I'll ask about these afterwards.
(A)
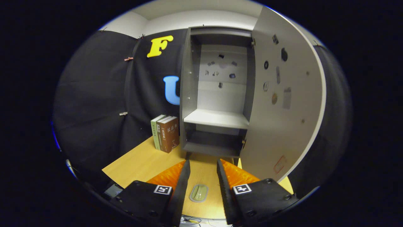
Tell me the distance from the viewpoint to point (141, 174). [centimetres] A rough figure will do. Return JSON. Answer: {"answer_cm": 37}
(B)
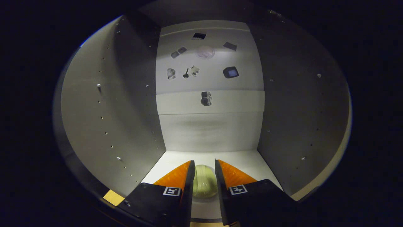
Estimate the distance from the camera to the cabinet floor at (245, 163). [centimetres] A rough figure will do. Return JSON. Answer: {"answer_cm": 26}
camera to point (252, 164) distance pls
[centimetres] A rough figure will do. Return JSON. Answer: {"answer_cm": 26}
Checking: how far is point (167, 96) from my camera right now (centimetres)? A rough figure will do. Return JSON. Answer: {"answer_cm": 30}
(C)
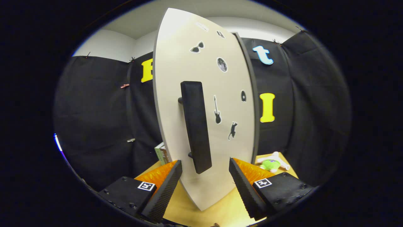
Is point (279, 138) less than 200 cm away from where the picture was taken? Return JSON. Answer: {"answer": true}
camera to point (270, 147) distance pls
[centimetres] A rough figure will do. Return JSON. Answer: {"answer_cm": 78}
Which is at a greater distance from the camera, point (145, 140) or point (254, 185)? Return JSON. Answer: {"answer": "point (145, 140)"}
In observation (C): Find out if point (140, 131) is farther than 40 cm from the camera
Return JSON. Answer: {"answer": true}
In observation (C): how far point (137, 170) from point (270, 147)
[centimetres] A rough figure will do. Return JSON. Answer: {"answer_cm": 137}
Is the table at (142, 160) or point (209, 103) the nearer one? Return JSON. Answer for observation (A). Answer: {"answer": "table at (142, 160)"}
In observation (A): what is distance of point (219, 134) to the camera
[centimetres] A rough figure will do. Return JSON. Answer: {"answer_cm": 73}
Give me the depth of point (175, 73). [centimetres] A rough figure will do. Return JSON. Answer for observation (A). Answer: {"answer_cm": 73}
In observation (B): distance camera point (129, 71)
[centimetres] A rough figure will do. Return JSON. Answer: {"answer_cm": 17}
